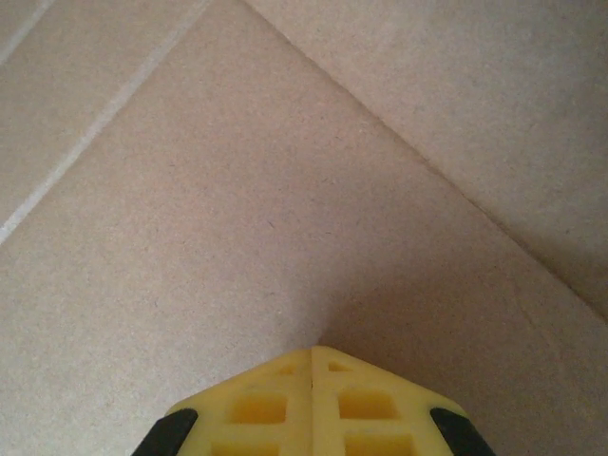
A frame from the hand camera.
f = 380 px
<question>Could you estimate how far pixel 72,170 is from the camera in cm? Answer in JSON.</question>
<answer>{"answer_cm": 12.3}</answer>
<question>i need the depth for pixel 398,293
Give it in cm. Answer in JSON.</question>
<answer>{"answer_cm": 9.5}</answer>
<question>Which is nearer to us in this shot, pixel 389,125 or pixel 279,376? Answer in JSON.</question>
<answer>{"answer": "pixel 279,376"}</answer>
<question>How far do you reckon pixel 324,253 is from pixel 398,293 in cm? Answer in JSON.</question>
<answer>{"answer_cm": 2.2}</answer>
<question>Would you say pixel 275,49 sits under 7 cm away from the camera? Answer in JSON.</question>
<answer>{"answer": false}</answer>
